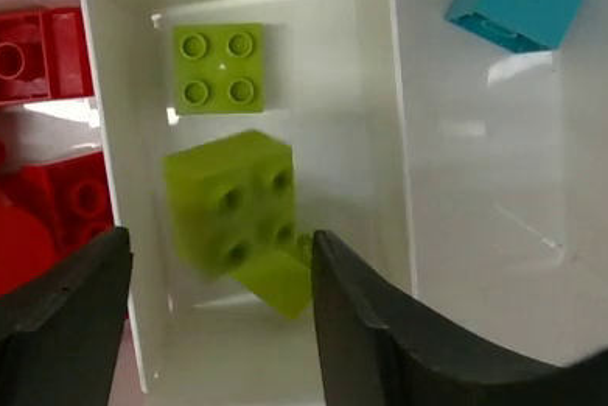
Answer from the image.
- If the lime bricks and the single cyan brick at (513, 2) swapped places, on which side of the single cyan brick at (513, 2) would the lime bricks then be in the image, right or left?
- right
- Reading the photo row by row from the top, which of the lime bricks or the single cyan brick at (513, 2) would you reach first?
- the single cyan brick
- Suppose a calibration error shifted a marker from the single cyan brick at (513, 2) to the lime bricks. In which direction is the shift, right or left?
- left
